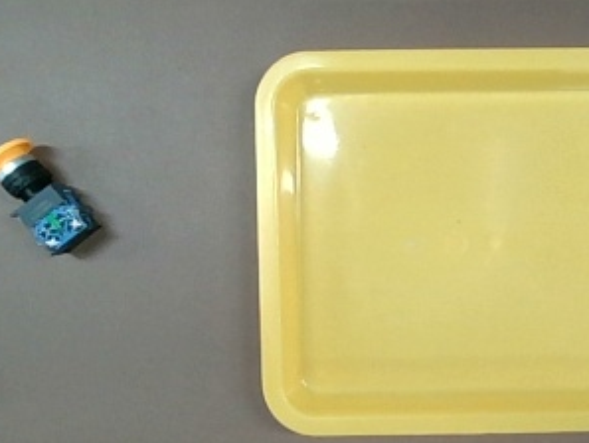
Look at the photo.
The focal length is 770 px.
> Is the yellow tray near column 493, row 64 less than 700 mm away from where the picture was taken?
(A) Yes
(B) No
(A) Yes
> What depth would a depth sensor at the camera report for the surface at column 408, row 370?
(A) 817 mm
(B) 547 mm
(B) 547 mm
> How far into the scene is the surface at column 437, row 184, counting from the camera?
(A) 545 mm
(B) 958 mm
(A) 545 mm
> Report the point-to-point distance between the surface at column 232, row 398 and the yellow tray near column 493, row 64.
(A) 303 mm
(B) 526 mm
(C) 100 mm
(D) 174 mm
(A) 303 mm
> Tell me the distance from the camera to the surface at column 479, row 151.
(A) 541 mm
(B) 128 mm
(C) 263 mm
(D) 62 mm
(A) 541 mm
